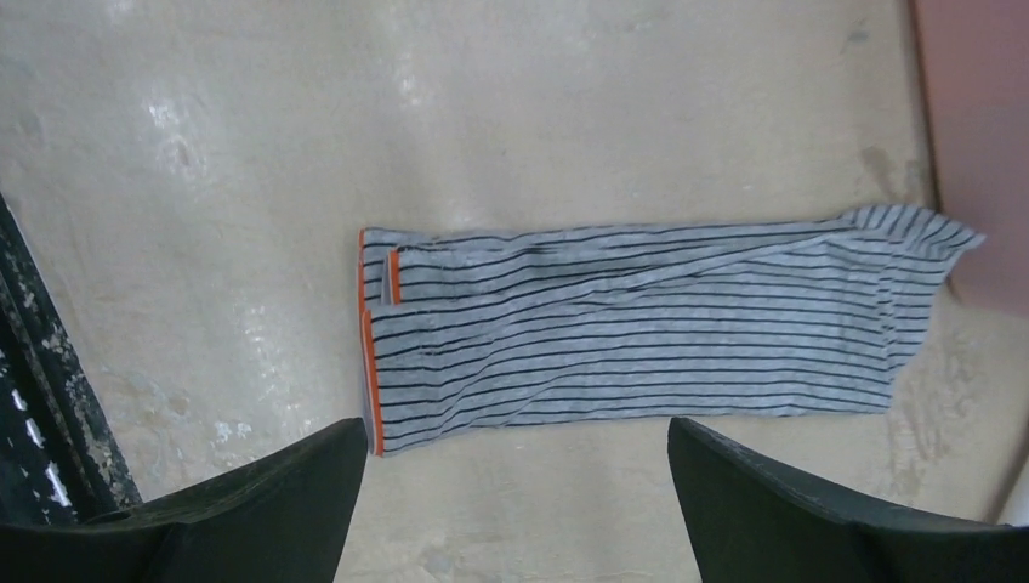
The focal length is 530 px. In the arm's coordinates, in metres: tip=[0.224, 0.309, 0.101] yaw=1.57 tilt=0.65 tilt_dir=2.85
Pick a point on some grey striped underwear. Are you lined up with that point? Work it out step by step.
Grey striped underwear: pixel (637, 321)
Spot straight below the gripper: (479, 366)
Error right in the image: about 0.073 m
Error up in the image: about 0.014 m
Image right, in the arm's axes = (cos(yaw), sin(yaw)) = (cos(1.57), sin(1.57)) = (0.001, 1.000)
Image up, in the arm's axes = (-sin(yaw), cos(yaw)) = (-1.000, 0.001)
Move = error right * image right + error up * image up = 0.073 * (0.001, 1.000) + 0.014 * (-1.000, 0.001) = (-0.014, 0.073) m
Target = tip + move = (0.224, 0.309) + (-0.014, 0.073) = (0.210, 0.382) m
Length of the move = sqrt((-0.014)^2 + 0.073^2) = 0.074 m
Lined up (within 0.02 m)? 0.074 >= 0.02, so no
